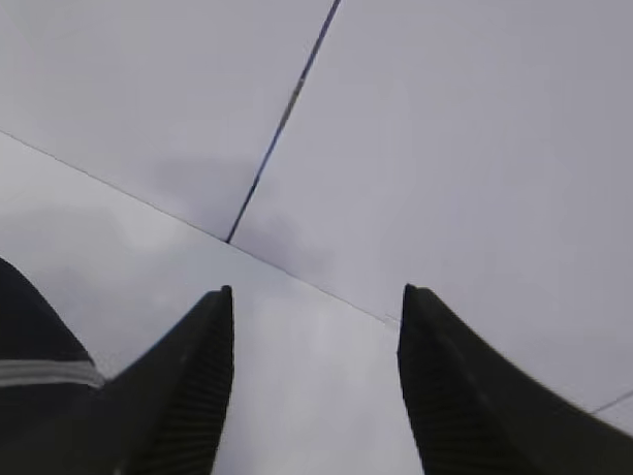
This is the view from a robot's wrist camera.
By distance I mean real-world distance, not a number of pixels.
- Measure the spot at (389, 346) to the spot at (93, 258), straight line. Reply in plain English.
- The Euclidean distance from the spot at (389, 346) to the spot at (93, 258) measures 27.4 centimetres.
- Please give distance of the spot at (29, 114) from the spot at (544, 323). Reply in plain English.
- The real-world distance between the spot at (29, 114) and the spot at (544, 323) is approximately 49.0 centimetres.
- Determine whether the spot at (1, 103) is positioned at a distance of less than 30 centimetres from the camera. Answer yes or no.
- No
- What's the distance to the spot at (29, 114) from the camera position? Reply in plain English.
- The spot at (29, 114) has a depth from the camera of 45.2 centimetres.
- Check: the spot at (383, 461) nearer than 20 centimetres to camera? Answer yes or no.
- No
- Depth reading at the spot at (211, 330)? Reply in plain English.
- The spot at (211, 330) has a depth from the camera of 9.8 centimetres.
